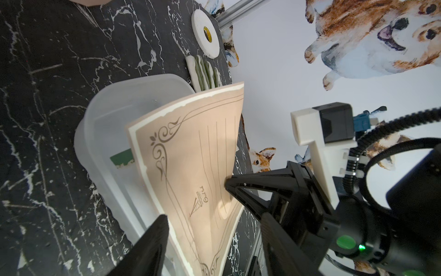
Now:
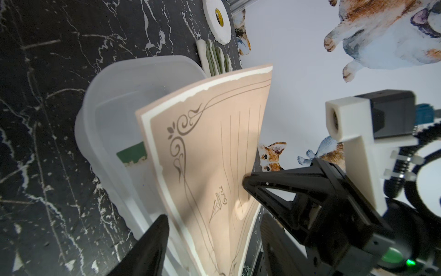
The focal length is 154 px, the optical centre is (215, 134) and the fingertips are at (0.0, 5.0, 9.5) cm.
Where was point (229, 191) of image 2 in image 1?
[210, 191]
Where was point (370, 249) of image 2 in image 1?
[323, 234]
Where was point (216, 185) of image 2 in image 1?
[196, 185]
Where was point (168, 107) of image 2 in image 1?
[151, 121]
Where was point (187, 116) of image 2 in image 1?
[167, 127]
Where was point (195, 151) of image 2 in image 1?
[175, 155]
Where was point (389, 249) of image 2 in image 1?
[341, 234]
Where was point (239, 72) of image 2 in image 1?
[214, 90]
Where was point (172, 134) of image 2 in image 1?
[154, 141]
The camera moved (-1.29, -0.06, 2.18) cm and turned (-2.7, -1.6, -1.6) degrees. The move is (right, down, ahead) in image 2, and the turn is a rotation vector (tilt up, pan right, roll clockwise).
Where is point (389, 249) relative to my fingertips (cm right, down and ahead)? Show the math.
Match in image 1: (341, 234)
Lens distortion: small
Corrected for the turn = (341, 234) rotated by (2.7, 1.6, 1.6) degrees = (342, 230)
Shift in x = 342 - 389 = -47 px
Pixels from centre = 342 - 215 = 127 px
Depth = (focal length · move right - pixels from centre · move ahead) / shift = (154 · (-1.29) - 127 · 2.18) / (-47) = (-198.66 - 276.86) / (-47) = -475.52 / (-47) = 10.1 cm
Right of the camera ≈ 11.4 cm
Down from the camera ≈ 7.0 cm
Offset = (right, down, depth) - fingertips = (11.4, 7.0, 10.1) - (0.0, 5.0, 9.5) = (11.4, 2.0, 0.6) cm
Between the fingers? no
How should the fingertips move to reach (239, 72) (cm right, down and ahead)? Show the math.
Match in image 1: (214, 90)
Lens distortion: small
Corrected for the turn = (214, 90) rotated by (2.7, 1.6, 1.6) degrees = (220, 82)
Shift in x = 220 - 239 = -19 px
Pixels from centre = 220 - 215 = 5 px
Depth = (focal length · move right - pixels from centre · move ahead) / shift = (154 · (-1.29) - 5 · 2.18) / (-19) = (-198.66 - 10.9) / (-19) = -209.56 / (-19) = 11.0 cm
Right of the camera ≈ 1.7 cm
Down from the camera ≈ -4.2 cm
Offset = (right, down, depth) - fingertips = (1.7, -4.2, 11.0) - (0.0, 5.0, 9.5) = (1.7, -9.2, 1.5) cm
Between the fingers? no
